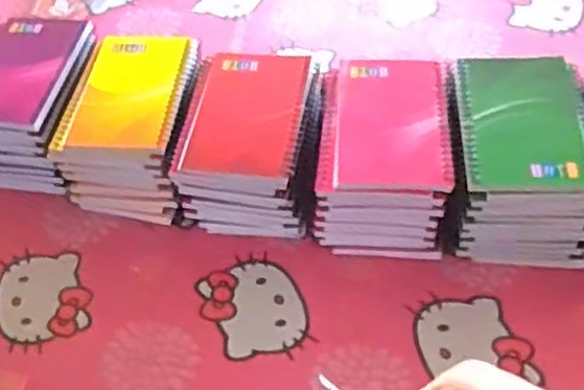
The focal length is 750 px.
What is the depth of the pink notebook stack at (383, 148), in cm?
58.6
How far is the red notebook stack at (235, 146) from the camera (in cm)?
60.5
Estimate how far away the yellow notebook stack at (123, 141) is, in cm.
63.5
